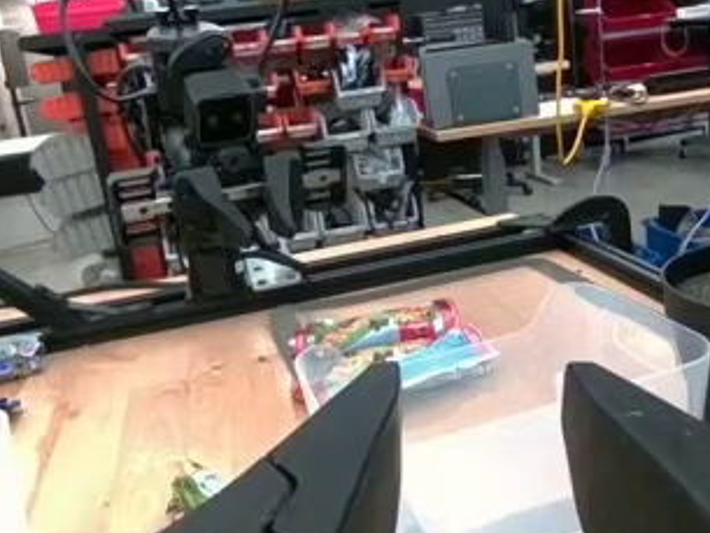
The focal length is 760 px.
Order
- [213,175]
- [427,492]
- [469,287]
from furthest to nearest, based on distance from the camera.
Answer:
[469,287]
[213,175]
[427,492]

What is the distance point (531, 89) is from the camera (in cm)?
234.6

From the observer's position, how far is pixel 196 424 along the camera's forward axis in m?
0.547

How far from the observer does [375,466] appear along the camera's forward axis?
0.256 feet

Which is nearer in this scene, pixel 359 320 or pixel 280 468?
pixel 280 468

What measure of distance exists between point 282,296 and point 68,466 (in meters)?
0.295

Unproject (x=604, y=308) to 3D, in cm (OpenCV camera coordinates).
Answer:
(20.8, 3.5, 61.6)

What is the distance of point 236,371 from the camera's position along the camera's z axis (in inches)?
24.65

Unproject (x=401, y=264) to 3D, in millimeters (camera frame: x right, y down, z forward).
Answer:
(50, -2, 787)

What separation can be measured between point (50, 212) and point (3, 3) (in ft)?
8.492

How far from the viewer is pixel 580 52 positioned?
152.72 inches

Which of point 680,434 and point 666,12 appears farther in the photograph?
point 666,12

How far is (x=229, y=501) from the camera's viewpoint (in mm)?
68

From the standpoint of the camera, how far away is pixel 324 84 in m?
2.235

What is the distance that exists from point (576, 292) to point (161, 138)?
1.243ft

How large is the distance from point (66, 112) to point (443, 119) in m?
1.252

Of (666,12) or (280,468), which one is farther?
(666,12)

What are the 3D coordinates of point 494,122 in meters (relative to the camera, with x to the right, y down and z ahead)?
(0.438, -0.449, 2.326)

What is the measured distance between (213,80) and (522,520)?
385 millimetres

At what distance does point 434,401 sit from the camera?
52.1cm

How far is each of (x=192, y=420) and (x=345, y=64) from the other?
1790 mm

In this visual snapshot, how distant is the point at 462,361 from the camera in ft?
1.765

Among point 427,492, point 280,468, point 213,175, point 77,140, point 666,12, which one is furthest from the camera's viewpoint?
point 666,12
